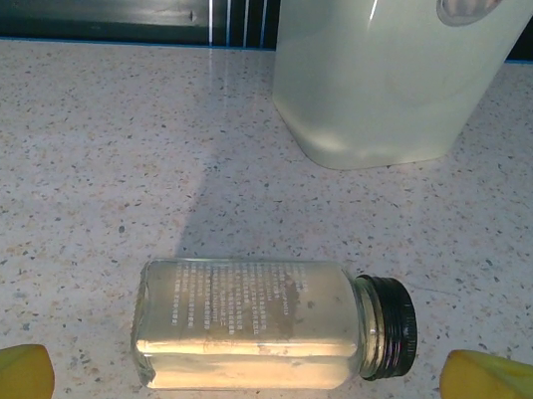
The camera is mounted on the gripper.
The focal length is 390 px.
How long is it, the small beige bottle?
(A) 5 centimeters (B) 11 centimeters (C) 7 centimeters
(B) 11 centimeters
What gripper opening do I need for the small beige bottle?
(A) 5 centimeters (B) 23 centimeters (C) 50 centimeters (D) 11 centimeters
(A) 5 centimeters
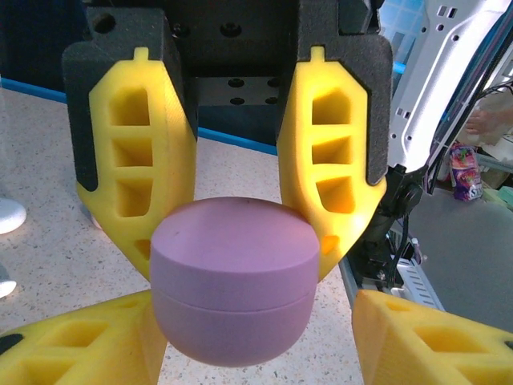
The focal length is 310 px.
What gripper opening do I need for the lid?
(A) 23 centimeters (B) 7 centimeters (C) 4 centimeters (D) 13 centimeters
(C) 4 centimeters
